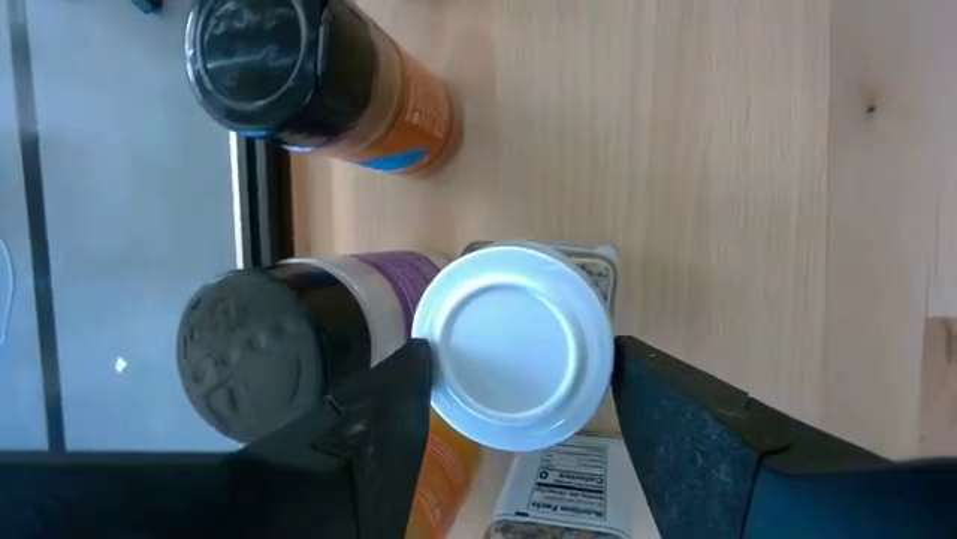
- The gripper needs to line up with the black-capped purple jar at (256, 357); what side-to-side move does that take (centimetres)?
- Something like 6.3 cm left.
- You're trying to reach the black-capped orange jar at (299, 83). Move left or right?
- For the black-capped orange jar at (299, 83), it's left.
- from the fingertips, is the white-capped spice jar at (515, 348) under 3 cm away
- Yes.
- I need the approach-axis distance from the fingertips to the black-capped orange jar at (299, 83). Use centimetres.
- Roughly 2.5 cm.
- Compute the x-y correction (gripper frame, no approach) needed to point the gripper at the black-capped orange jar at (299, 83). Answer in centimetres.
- It's 5.3 cm left and 5.9 cm up in the gripper's frame.
